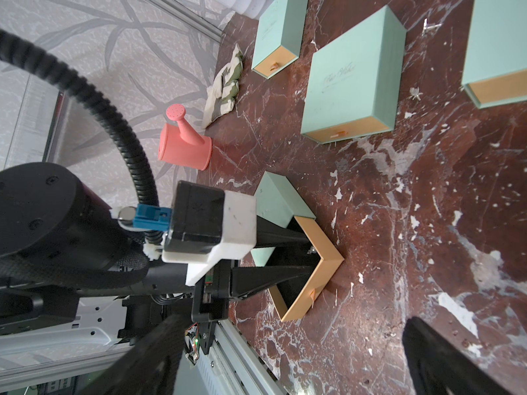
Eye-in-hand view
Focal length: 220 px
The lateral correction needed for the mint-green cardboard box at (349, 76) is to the right.
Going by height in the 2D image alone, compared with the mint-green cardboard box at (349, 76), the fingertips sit lower.
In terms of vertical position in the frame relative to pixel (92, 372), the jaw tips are further up.
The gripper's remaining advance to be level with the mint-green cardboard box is 170 mm.
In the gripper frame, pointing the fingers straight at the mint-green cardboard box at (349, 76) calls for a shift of 52 mm to the right and 90 mm up.
